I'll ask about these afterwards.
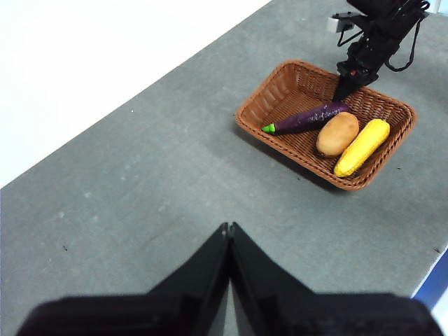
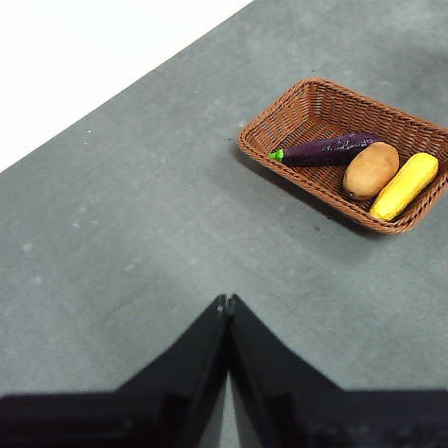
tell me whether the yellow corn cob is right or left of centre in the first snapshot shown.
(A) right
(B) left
(A) right

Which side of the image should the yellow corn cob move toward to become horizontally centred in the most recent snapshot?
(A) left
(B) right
(A) left

